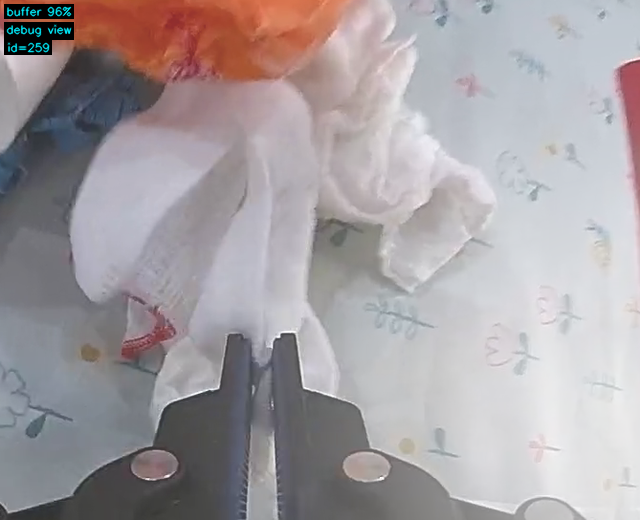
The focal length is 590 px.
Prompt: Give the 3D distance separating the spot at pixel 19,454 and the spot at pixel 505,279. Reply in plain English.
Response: 165 millimetres or so.

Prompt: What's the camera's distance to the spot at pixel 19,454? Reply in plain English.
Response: Depth: 133 millimetres.

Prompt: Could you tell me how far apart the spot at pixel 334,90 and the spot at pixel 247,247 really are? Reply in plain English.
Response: ~56 millimetres

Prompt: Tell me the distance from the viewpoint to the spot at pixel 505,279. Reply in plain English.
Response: Estimated at 203 millimetres.

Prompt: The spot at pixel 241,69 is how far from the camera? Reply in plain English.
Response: About 115 millimetres.

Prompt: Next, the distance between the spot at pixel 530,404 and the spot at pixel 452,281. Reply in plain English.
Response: I'd say 53 millimetres.

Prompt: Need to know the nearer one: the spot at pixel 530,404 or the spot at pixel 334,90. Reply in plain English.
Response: The spot at pixel 334,90, I think.

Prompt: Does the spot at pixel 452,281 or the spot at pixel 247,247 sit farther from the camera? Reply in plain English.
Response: The spot at pixel 452,281.

